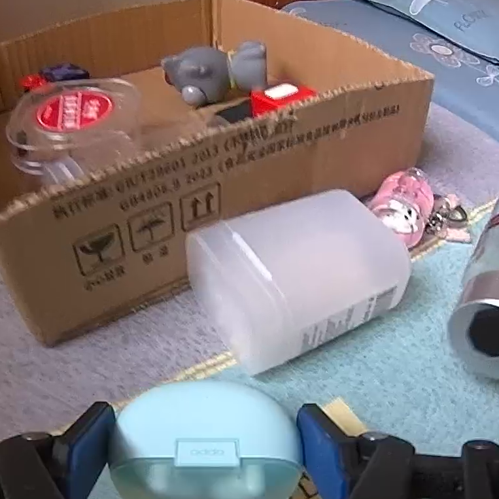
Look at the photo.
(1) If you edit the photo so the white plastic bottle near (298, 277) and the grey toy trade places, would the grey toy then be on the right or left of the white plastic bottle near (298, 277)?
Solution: right
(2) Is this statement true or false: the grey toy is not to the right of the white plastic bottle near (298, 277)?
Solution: true
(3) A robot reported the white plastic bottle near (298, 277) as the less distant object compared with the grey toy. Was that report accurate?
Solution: yes
